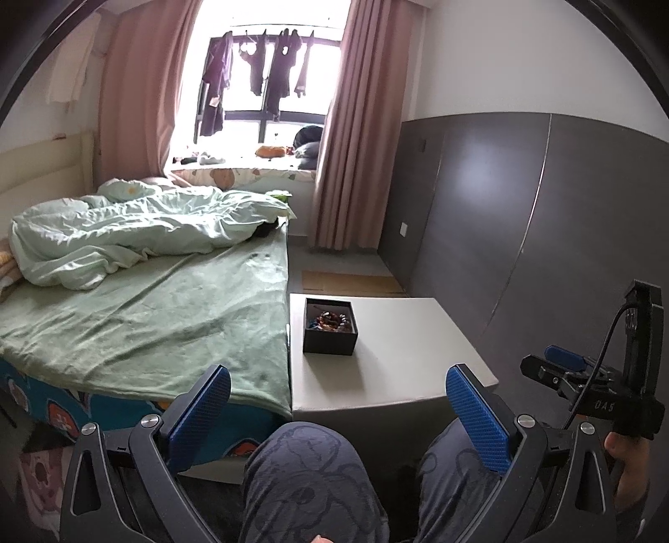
1. how far away is the surface at x=370, y=255 from the camera in this shot
Around 2.16 metres
2. Estimate the true distance between the surface at x=473, y=274 and the surface at x=474, y=284.
Around 0.05 metres
3. What's the depth to the surface at x=328, y=137?
Around 1.59 metres
